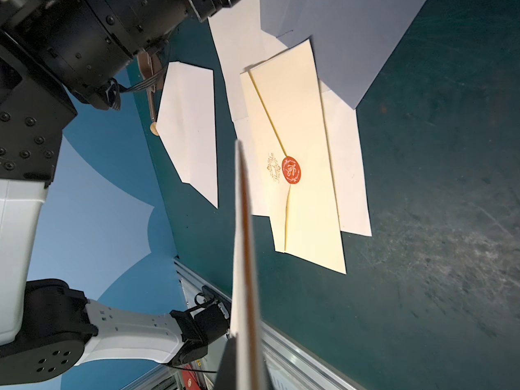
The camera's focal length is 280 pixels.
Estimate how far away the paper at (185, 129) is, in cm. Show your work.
True span ≈ 21.1 cm
Opposite edges: (182, 63), (188, 183)
Span in the image = √((188 - 182)² + (183 - 63)²) = 120 px
Depth = focal length · true span / span in the image = 280 · 21.1 / 120 = 49.2 cm
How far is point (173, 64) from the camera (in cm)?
46.7
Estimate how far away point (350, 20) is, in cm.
21.5
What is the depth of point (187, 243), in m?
0.705
